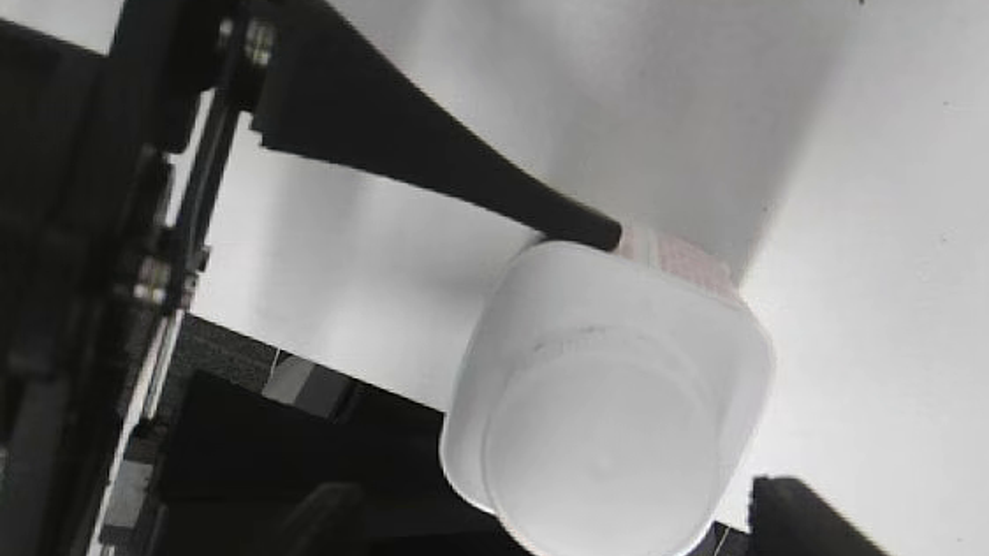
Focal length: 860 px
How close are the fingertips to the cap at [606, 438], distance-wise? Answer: Roughly 2.4 centimeters.
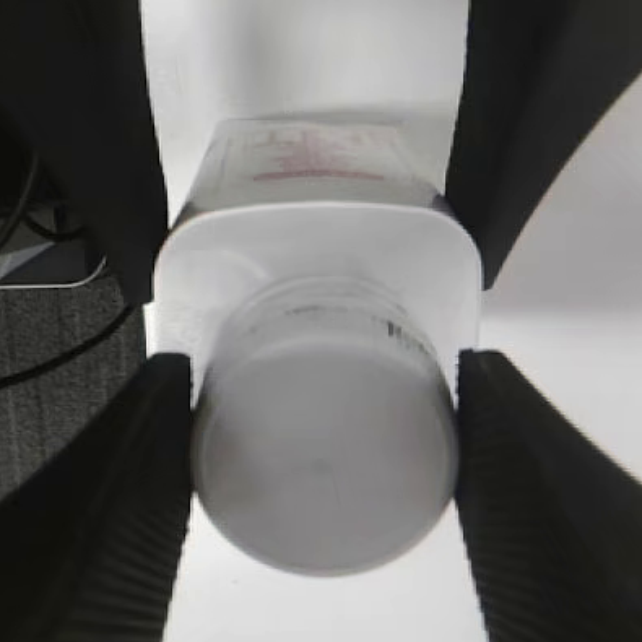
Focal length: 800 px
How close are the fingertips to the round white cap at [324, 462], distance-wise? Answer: Roughly 0.9 centimeters.
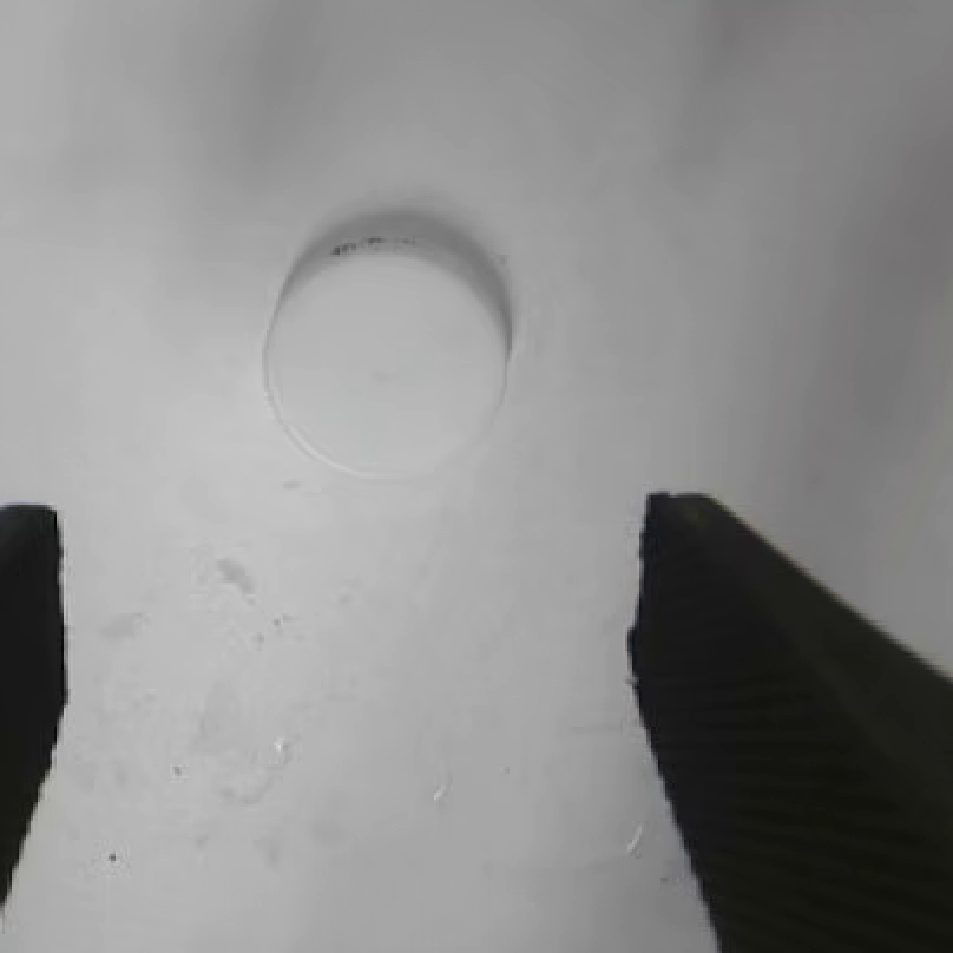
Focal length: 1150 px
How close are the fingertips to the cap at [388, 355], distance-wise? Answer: Roughly 7.9 centimeters.
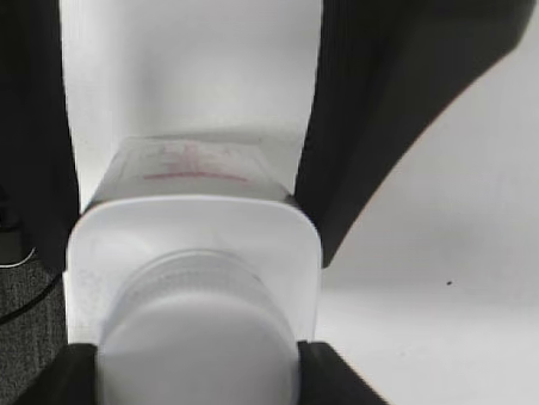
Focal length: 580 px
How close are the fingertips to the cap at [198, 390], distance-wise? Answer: Roughly 1.1 centimeters.
